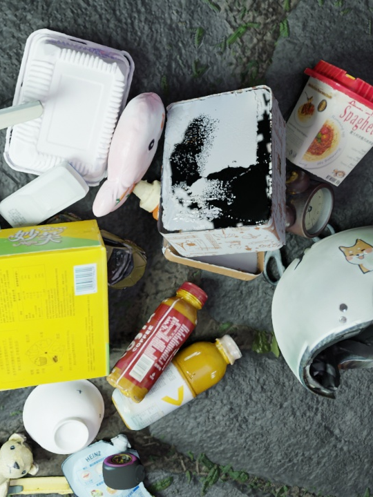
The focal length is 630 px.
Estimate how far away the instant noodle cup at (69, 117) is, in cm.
76.6
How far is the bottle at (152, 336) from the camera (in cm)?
85.8
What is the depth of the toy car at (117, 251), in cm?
83.3
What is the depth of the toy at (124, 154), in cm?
77.0
